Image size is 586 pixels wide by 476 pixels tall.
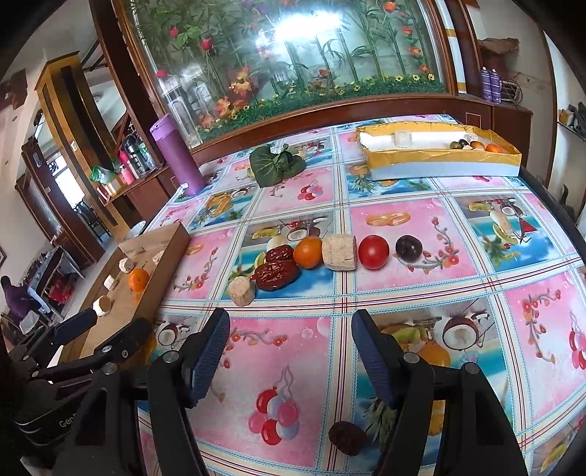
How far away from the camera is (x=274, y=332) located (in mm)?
189

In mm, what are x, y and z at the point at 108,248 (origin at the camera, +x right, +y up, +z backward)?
(-3008, 75, -2843)

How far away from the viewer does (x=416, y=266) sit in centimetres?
18.9

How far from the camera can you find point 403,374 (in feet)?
0.22

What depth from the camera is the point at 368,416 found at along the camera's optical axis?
4.53 inches

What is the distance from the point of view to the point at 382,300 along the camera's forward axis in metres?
0.18

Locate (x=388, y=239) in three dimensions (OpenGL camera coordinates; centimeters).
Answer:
(10.5, 1.4, -22.3)

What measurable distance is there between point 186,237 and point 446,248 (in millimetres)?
367

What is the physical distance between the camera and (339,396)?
0.13m

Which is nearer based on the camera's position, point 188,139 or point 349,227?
point 349,227

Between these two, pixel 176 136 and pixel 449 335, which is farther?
pixel 176 136

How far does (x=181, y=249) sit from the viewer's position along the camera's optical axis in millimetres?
328

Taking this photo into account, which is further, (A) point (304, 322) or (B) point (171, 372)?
(A) point (304, 322)

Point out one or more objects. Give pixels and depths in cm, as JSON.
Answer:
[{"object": "tomato", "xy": [374, 252], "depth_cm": 19.0}, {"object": "pale chunk", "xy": [340, 253], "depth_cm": 19.8}, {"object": "yellow box", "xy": [440, 161], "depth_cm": 24.9}, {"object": "lone date", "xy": [346, 438], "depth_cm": 10.7}, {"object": "dark plum", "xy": [408, 248], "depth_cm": 18.6}]

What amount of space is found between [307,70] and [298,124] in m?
0.35

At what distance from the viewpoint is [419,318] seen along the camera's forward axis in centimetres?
15.4

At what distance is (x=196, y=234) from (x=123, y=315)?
187 mm

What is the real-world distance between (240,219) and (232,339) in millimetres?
202
